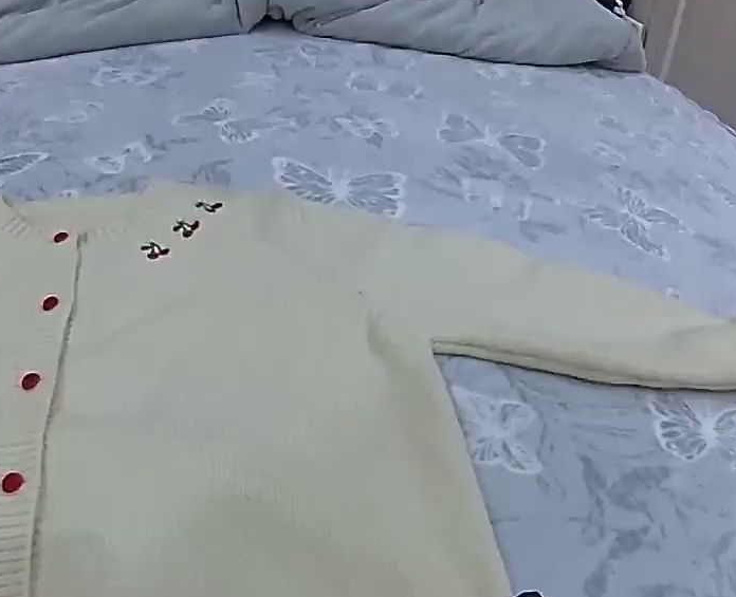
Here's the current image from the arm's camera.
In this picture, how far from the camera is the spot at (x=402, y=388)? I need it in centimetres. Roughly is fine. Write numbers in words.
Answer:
Forty centimetres.
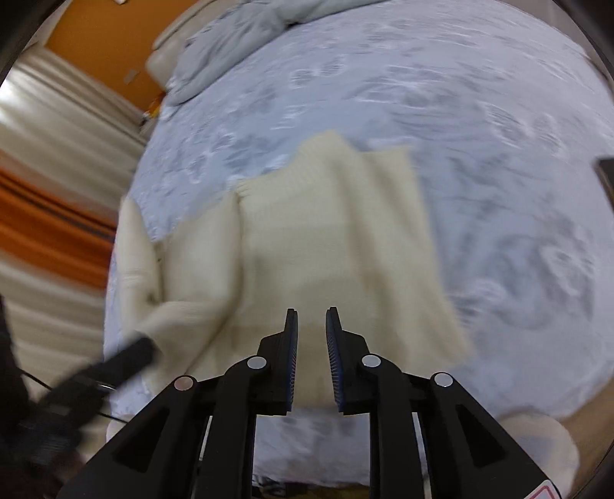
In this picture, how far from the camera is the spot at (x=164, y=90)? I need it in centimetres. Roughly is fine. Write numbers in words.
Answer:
One hundred thirty-three centimetres.
